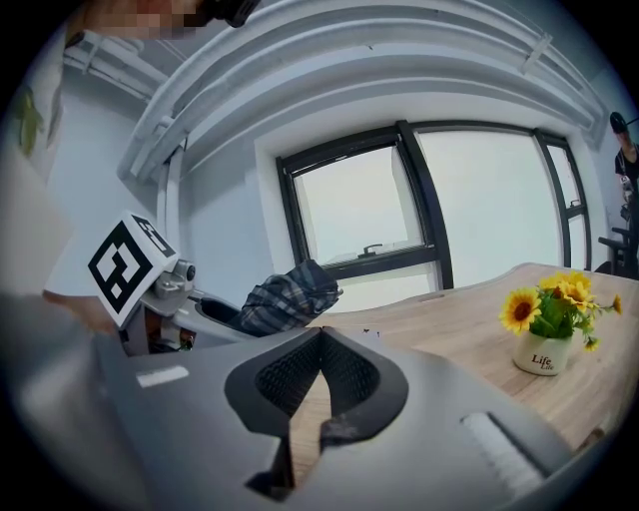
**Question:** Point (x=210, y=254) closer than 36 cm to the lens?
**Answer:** nope

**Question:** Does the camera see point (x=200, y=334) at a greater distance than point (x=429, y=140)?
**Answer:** nope

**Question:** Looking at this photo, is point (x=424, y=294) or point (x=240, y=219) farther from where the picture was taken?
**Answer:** point (x=240, y=219)

